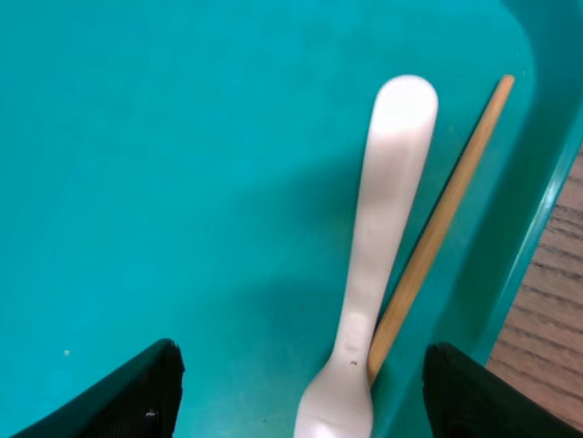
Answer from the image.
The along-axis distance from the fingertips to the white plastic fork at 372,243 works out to 5 cm.
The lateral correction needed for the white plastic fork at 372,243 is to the right.
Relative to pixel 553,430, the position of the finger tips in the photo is higher.
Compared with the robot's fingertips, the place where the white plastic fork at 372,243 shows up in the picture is higher.
